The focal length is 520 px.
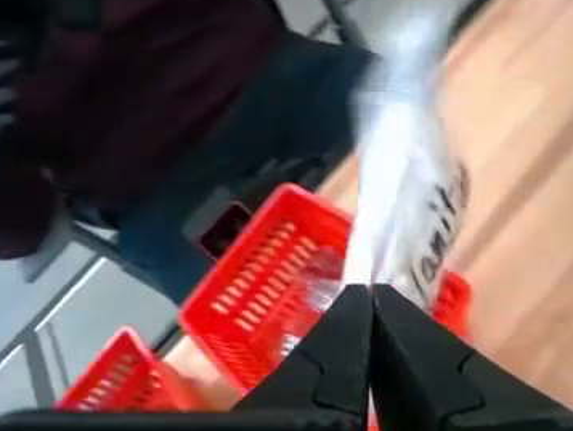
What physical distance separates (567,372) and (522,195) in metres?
0.111

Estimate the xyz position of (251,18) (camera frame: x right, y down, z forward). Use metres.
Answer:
(-0.052, -0.295, 0.785)

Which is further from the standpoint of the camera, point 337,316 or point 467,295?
point 467,295

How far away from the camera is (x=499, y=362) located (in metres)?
0.267

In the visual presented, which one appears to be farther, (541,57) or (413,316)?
(541,57)

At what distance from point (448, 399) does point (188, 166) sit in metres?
0.743

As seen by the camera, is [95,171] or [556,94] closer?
[556,94]

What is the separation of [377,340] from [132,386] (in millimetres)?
319

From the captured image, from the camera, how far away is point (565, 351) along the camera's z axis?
0.253 metres

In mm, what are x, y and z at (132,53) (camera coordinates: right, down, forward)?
(-205, -216, 711)

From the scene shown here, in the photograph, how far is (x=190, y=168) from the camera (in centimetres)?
77.8

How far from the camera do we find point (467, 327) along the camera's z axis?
287mm

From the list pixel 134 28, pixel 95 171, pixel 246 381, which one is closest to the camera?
pixel 246 381

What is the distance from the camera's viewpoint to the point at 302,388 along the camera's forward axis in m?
0.063

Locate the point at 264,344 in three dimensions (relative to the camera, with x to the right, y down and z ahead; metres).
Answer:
(-0.014, 0.086, 0.349)

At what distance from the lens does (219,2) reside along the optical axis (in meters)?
0.759

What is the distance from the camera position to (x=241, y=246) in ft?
1.116

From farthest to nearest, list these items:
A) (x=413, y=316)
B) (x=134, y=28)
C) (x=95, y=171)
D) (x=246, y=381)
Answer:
(x=95, y=171)
(x=134, y=28)
(x=246, y=381)
(x=413, y=316)

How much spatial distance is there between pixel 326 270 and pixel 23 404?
71.61 inches

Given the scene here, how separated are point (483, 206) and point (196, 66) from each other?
536mm

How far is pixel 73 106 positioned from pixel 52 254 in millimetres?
216

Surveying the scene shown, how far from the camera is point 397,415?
7.8 centimetres

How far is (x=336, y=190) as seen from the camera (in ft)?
1.309
